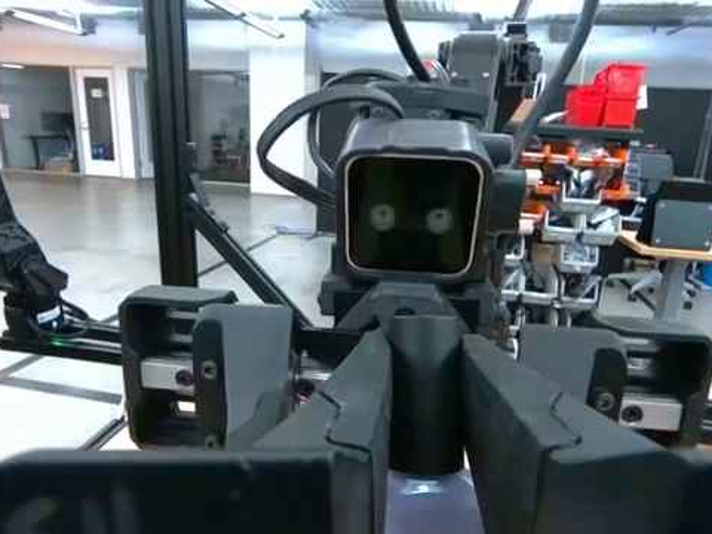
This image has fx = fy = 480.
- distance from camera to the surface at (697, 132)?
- ~4.0 m.
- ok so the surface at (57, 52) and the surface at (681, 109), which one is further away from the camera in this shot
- The surface at (57, 52).
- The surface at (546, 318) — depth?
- ~2.1 m.
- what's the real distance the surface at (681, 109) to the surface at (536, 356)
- ~5.0 m.
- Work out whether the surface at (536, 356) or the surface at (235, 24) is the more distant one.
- The surface at (235, 24).
